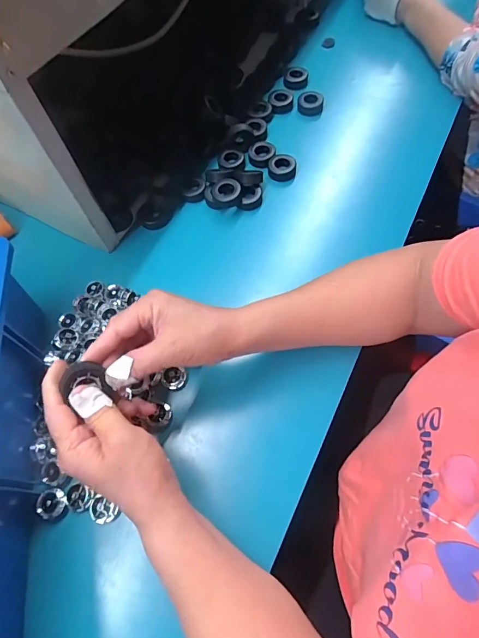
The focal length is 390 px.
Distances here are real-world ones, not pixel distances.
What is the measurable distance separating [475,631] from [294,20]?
86.0cm

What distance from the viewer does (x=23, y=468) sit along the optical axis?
0.366 m

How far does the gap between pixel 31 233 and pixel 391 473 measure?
0.519m

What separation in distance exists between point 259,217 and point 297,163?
0.098 metres

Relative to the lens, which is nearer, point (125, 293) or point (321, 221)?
point (125, 293)

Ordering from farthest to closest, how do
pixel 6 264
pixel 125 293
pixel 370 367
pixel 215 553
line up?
pixel 370 367
pixel 125 293
pixel 6 264
pixel 215 553

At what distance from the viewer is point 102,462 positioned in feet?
0.922

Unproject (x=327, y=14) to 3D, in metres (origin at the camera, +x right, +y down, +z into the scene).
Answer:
(0.159, -0.549, 0.702)

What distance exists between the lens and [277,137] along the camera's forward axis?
558mm

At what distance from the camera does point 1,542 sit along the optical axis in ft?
1.093

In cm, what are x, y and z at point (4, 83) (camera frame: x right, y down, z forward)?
(-18.3, -18.4, 30.4)

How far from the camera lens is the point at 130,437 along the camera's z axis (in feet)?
0.974

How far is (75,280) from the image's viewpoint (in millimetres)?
498

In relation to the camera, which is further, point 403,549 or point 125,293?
point 125,293

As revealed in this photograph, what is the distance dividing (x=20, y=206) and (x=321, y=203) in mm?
409

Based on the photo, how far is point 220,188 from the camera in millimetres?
504

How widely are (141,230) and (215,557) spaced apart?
0.386 meters

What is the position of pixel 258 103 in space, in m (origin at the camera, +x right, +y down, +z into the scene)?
(0.029, -0.327, 0.592)

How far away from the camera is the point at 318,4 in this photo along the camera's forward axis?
0.717 m

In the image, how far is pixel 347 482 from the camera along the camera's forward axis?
41.4cm

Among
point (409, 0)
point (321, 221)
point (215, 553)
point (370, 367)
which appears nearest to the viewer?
point (215, 553)

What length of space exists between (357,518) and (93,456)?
27.5cm

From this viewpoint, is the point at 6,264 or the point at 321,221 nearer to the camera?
the point at 6,264
